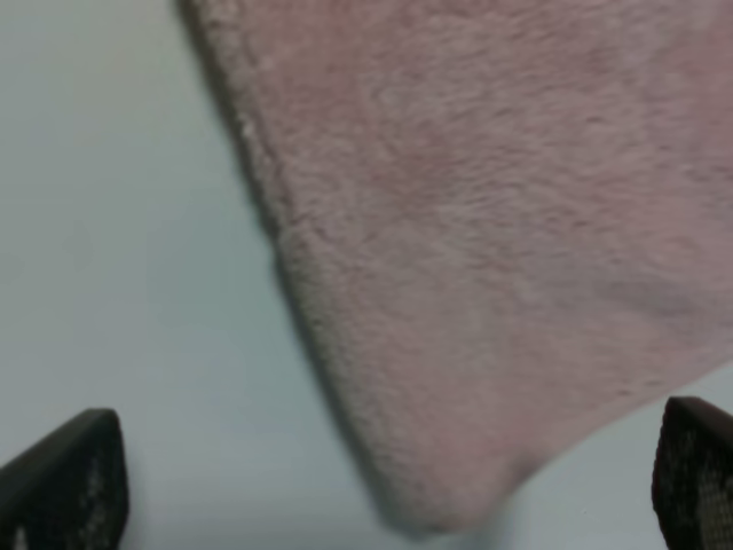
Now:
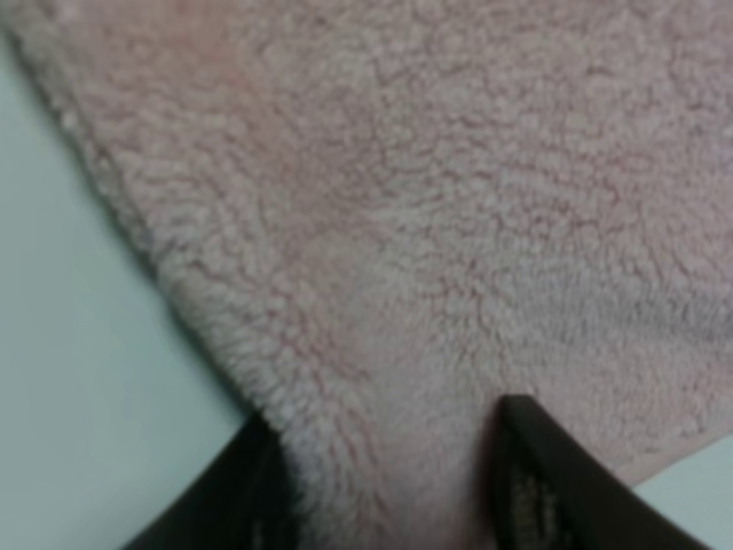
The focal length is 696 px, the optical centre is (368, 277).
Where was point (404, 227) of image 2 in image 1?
[459, 218]
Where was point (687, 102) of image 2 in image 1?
[657, 145]
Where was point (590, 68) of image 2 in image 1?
[591, 117]
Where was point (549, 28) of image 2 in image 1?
[565, 88]
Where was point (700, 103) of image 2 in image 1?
[665, 146]
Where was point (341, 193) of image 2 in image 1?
[421, 192]
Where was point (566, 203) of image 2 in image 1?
[570, 209]
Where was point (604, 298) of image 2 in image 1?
[593, 277]
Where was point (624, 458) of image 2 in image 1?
[601, 393]
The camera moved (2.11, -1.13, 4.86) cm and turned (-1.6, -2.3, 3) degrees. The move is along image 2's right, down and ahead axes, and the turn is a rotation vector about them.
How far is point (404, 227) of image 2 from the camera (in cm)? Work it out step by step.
Same point in image 1: (459, 218)
Lens distortion: small
Corrected for the turn = (459, 218) rotated by (1.6, 2.3, -3) degrees = (484, 192)
Shift in x = 484 - 404 = 80 px
Pixels from centre = 484 - 368 = 116 px
Depth = (focal length * move right - pixels from centre * move ahead) / shift = (696 * 2.11 - 116 * 4.86) / 80 = (1468.56 - 563.76) / 80 = 904.8 / 80 = 11.3 cm
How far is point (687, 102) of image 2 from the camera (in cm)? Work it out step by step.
Same point in image 1: (657, 145)
Lens distortion: small
Corrected for the turn = (657, 145) rotated by (1.6, 2.3, -3) degrees = (684, 106)
Shift in y = 106 - 102 = 4 px, too small to triangulate
Estimated depth: about 12.1 cm
